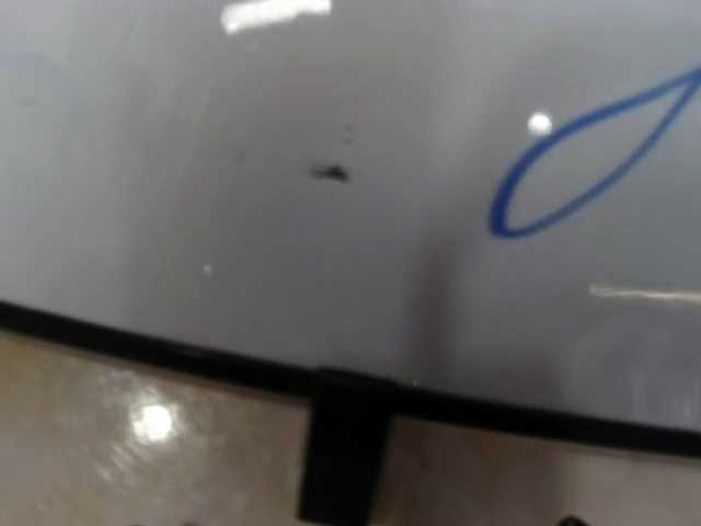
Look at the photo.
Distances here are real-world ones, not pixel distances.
The distance from point (260,202) to point (24,469) is 0.081 metres.
In this image, the depth of point (24,469) is roughly 0.108 metres.
The distance from the camera to point (260,202) is 0.132 metres.
Point (463,145) lies at roughly 0.138 metres from the camera.
Point (287,296) lies at a distance from point (140,300) of about 0.034 metres.
In camera coordinates, point (140,300) has a depth of 0.123 metres.
The camera depth at point (573,286) is 0.129 metres.
